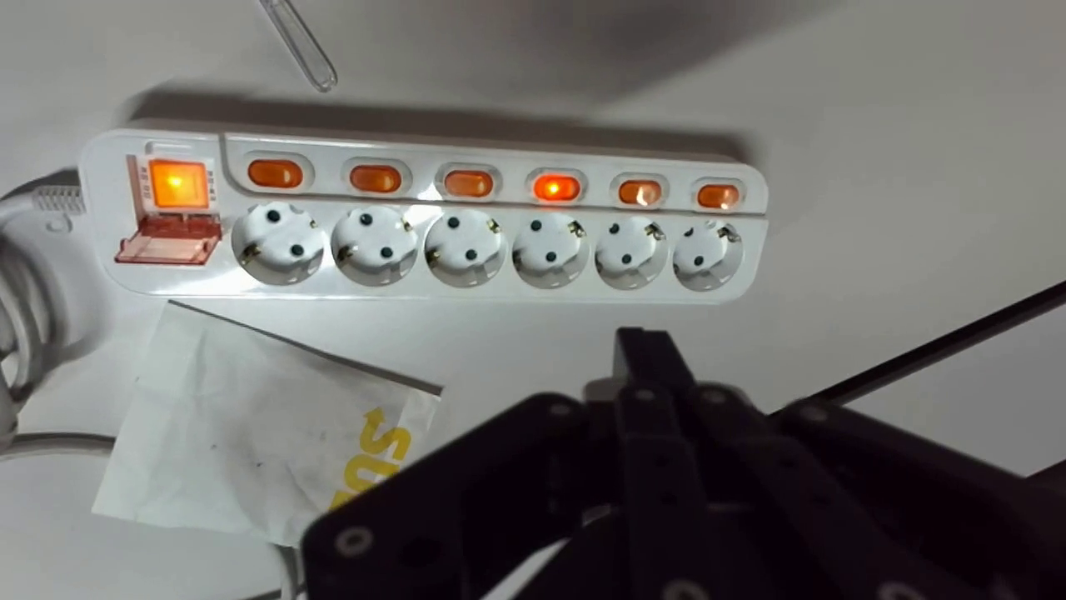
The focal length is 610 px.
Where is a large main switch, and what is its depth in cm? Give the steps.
Location: (179, 183)
Opposite edges: (151, 185), (206, 185)
Span in the image = 206 - 151 = 55 px
Physical span ≈ 2.2 cm
Distance from the camera = focal length · physical span / span in the image = 610 · 2.2 / 55 = 24.4 cm
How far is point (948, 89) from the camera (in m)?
0.346
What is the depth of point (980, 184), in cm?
37.6
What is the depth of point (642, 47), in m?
0.306
